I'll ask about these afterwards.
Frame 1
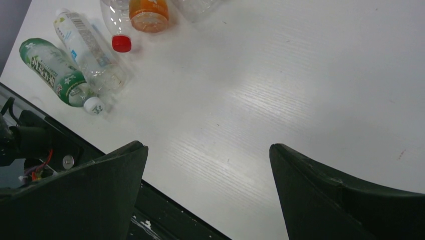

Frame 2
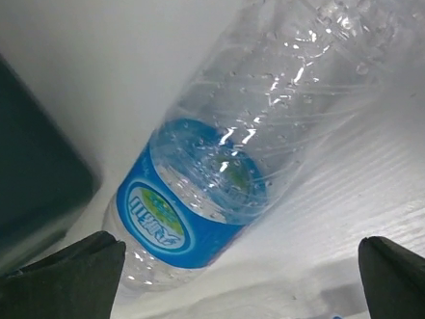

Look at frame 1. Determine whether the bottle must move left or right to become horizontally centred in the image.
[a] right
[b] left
[a]

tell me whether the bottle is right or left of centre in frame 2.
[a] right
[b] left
[a]

